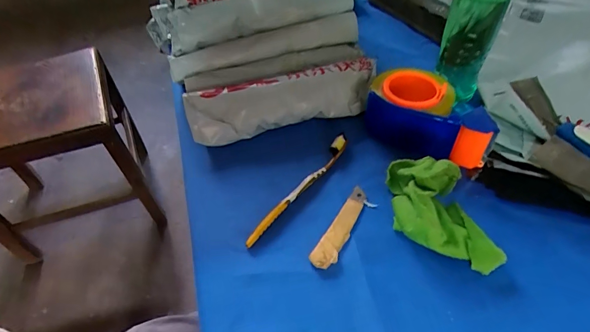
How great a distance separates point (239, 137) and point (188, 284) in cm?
75.7

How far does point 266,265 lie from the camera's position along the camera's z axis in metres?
0.369

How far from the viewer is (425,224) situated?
0.359 meters

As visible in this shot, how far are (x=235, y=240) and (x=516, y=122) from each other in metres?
0.380

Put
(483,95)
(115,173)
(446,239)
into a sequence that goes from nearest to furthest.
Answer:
(446,239) < (483,95) < (115,173)

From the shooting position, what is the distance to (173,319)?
1.505 ft

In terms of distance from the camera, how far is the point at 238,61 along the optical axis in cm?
53.1

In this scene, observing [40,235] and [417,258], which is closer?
[417,258]

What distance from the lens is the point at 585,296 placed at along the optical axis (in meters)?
0.328

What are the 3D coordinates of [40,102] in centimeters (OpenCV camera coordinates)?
(-65.4, -16.4, 94.2)

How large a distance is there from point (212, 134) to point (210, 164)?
0.125 feet

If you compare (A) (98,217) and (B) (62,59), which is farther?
(A) (98,217)

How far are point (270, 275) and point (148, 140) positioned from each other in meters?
1.278

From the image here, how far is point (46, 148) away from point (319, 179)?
2.483 feet

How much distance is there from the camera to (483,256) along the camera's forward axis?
0.350 meters

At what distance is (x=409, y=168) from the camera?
40.1cm

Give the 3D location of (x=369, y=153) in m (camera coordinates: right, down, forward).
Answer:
(0.096, -0.017, 0.470)

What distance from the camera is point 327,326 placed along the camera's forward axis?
335 mm

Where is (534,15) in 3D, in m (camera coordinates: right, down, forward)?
(0.381, -0.238, 0.581)

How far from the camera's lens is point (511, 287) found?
0.343 meters

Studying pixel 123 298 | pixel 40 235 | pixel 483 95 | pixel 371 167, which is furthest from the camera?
pixel 40 235

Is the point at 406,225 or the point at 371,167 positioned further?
the point at 371,167

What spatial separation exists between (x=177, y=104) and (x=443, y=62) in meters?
0.364
